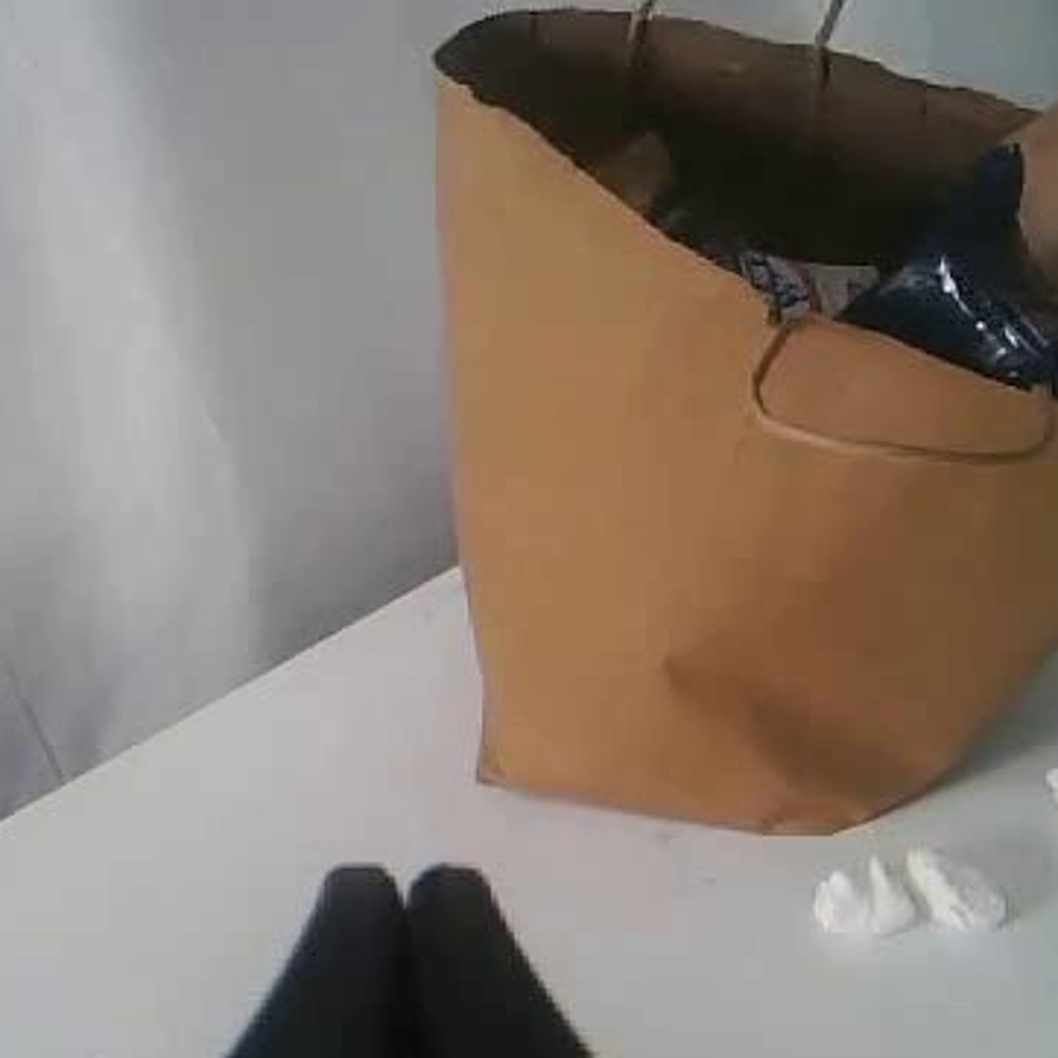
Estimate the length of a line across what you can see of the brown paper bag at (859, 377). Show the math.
Real span ≈ 26.4 cm
Opposite edges: (859, 59), (859, 819)
Span in pixels = 819 - 59 = 760 px
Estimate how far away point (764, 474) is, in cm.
42.9
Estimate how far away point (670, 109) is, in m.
0.538
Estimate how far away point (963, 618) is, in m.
0.443
